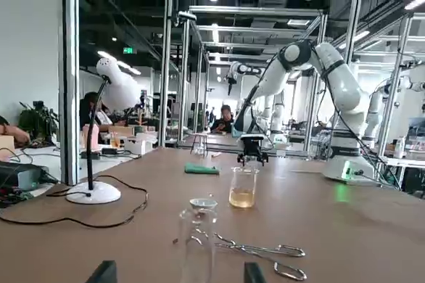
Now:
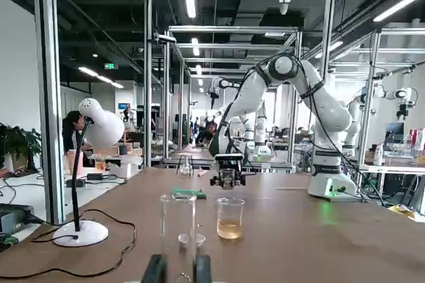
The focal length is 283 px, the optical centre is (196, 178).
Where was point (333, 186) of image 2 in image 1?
[351, 169]
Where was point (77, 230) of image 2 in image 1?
[90, 189]
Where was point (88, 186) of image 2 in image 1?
[103, 158]
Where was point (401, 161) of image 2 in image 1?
[423, 156]
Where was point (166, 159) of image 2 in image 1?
[180, 142]
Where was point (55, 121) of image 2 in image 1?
[73, 82]
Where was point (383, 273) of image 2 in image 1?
[399, 245]
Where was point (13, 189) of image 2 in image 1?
[30, 157]
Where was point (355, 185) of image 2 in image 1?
[374, 169]
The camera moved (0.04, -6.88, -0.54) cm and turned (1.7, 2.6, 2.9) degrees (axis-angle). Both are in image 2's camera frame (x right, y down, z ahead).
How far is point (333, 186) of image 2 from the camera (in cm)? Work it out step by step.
In image 1: (351, 169)
Lens distortion: small
Without the rotation = (351, 169) rotated by (-1.7, -2.6, -2.9) degrees = (334, 170)
Disparity in y = 170 - 186 = -16 px
Pixels from centre = 170 - 178 = -8 px
Depth = (focal length * move down - pixels from centre * move ahead) / disparity = (283 * (-6.88) - (-8) * (-0.54)) / (-16) = (-1947.04 - 4.32) / (-16) = -1951.36 / (-16) = 122.0 cm
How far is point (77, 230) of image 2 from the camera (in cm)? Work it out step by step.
In image 1: (90, 189)
Lens distortion: small
Without the rotation = (90, 189) rotated by (-1.7, -2.6, -2.9) degrees = (76, 203)
Disparity in y = 203 - 230 = -27 px
Pixels from centre = 203 - 178 = 25 px
Depth = (focal length * move down - pixels from centre * move ahead) / disparity = (283 * (-6.88) - 25 * (-0.54)) / (-27) = (-1947.04 - (-13.5)) / (-27) = -1933.54 / (-27) = 71.6 cm
